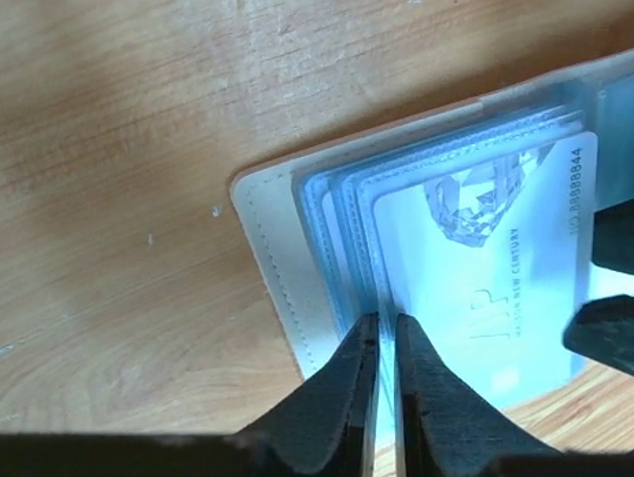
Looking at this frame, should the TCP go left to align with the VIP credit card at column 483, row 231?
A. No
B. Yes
A
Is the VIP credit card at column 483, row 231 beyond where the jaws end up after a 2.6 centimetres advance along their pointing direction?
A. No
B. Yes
A
